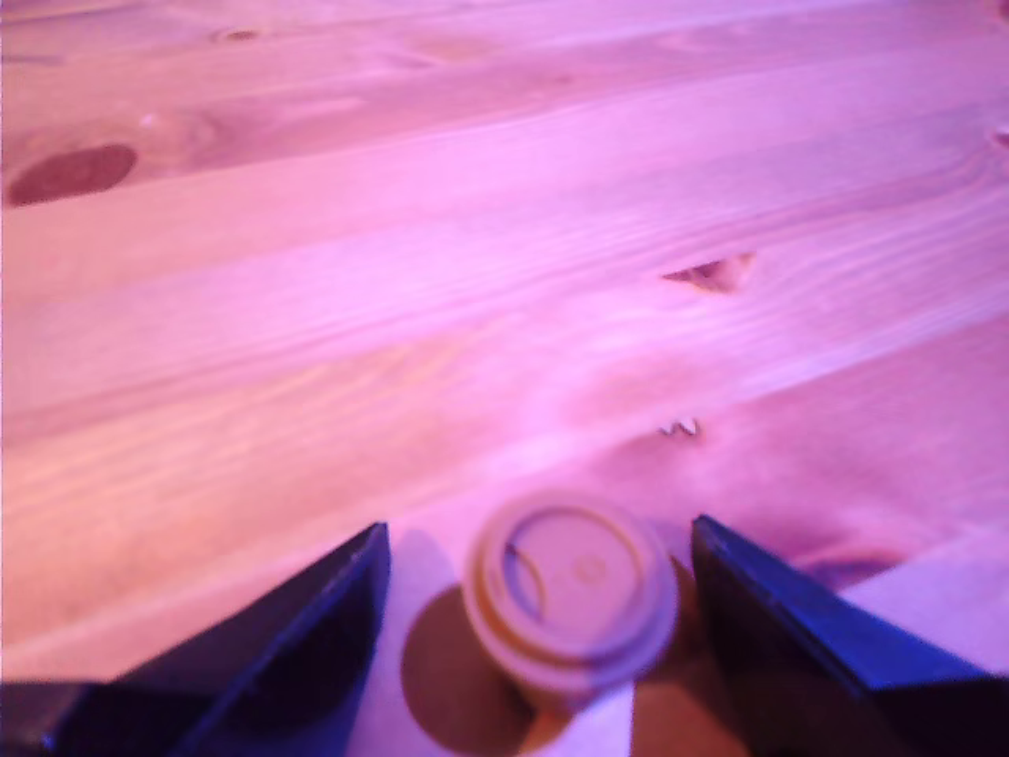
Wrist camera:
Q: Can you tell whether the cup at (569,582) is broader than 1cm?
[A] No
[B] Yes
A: [B]
